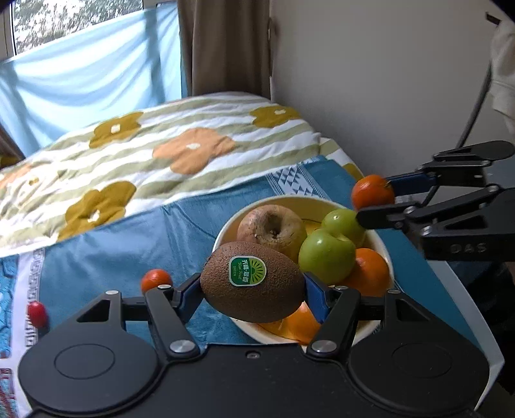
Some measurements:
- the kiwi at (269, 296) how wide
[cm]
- It measures about 6.0 cm.
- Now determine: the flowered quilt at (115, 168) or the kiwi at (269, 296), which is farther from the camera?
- The flowered quilt is the farther one.
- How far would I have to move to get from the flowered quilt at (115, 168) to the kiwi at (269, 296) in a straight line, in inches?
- Around 31.3 in.
